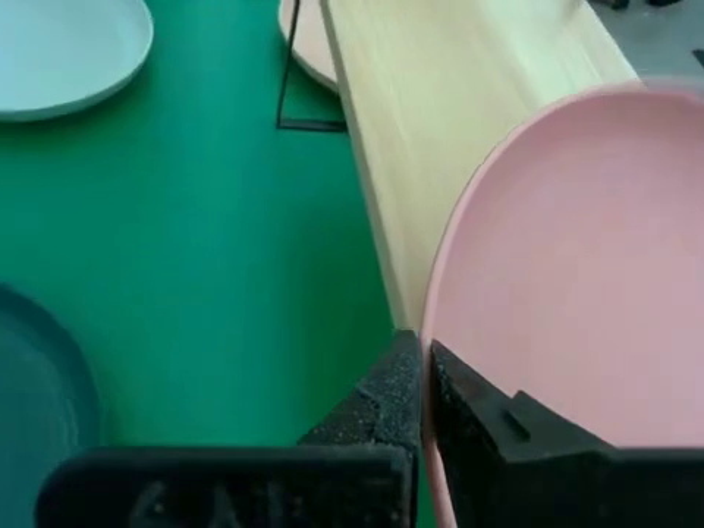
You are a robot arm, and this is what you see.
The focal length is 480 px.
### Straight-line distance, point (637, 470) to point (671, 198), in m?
0.157 metres

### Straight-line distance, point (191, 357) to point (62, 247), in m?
0.104 metres

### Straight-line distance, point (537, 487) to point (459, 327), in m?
0.082 metres

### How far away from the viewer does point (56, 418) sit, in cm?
23.9 centimetres

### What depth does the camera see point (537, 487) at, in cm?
4.6 centimetres

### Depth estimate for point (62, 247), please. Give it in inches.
11.3 inches

